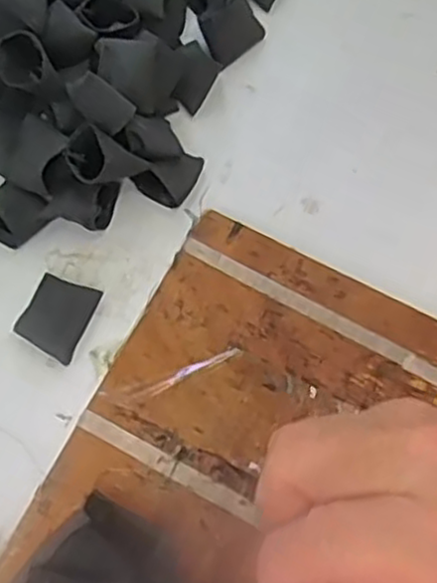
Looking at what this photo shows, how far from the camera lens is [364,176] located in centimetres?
44.3

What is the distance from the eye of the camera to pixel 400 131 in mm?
454

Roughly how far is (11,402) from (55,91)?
176mm

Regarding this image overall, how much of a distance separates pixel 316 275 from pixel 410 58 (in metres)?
0.18

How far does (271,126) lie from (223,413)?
18.4 cm

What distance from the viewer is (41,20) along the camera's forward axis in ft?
1.31

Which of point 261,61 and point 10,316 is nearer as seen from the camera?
point 10,316

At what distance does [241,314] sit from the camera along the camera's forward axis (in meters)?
0.40

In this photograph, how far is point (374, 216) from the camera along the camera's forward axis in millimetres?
436

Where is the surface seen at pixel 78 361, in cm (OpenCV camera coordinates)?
(-7.6, 3.7, 39.9)

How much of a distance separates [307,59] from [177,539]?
0.31 m

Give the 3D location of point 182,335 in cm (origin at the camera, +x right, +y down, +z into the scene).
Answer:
(-2.0, 2.3, 39.5)

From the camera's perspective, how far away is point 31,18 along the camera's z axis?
39.5 cm

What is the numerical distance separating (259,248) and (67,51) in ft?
0.54

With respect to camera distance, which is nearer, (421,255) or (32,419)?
(32,419)

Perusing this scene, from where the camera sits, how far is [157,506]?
0.36 m

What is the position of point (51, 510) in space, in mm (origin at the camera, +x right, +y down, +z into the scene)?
(-81, 104, 362)

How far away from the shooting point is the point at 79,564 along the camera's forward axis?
34.2cm

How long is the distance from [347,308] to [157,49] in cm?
18.7

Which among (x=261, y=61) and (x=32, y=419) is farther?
(x=261, y=61)

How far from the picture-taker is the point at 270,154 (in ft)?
1.46
